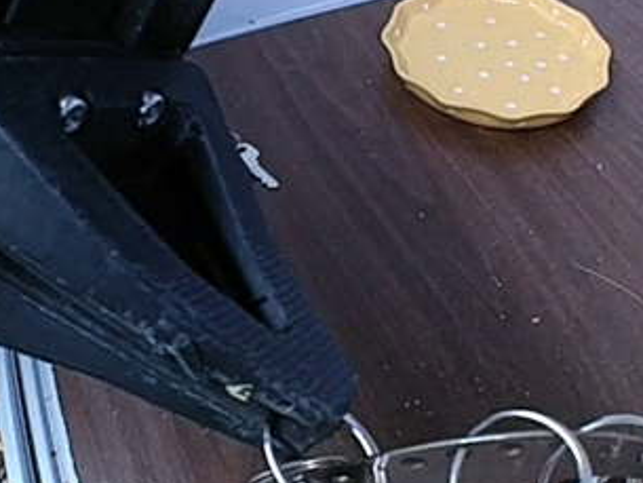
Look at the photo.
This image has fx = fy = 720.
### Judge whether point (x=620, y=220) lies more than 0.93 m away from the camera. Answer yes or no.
No

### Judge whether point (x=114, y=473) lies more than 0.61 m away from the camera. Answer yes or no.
No

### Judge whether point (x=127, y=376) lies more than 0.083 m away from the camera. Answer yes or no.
Yes

